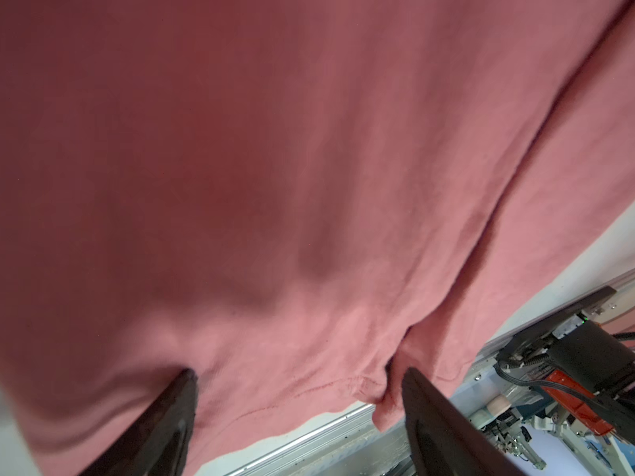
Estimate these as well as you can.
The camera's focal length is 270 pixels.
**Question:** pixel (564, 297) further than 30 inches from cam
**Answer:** No.

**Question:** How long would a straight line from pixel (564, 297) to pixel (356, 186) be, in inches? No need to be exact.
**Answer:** 14 inches.

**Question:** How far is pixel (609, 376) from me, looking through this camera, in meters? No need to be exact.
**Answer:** 0.31 meters.

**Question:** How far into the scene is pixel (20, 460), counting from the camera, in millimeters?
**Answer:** 82 millimeters.

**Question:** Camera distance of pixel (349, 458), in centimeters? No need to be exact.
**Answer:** 32 centimeters.

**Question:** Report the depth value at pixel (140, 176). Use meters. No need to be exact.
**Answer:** 0.05 meters.

